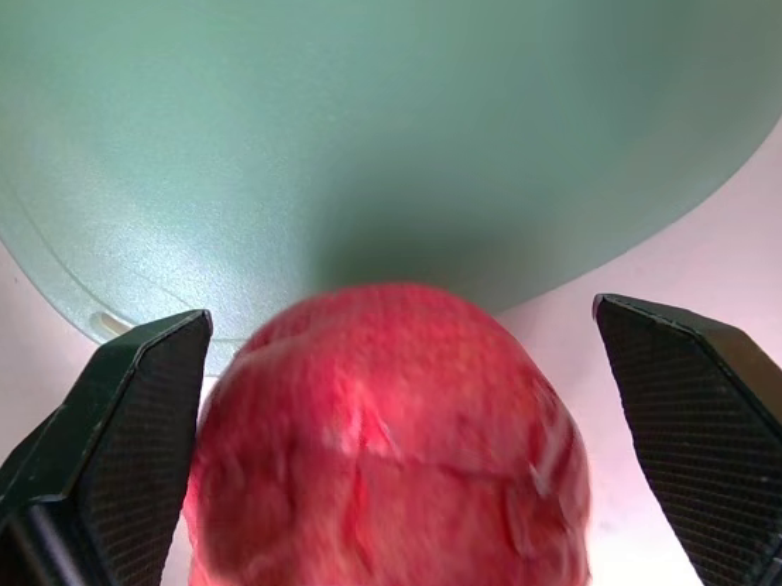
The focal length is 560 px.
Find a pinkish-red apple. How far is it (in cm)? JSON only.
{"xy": [384, 459], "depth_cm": 7.4}
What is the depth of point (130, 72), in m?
0.13
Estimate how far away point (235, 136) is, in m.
0.13
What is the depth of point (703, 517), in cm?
7.3
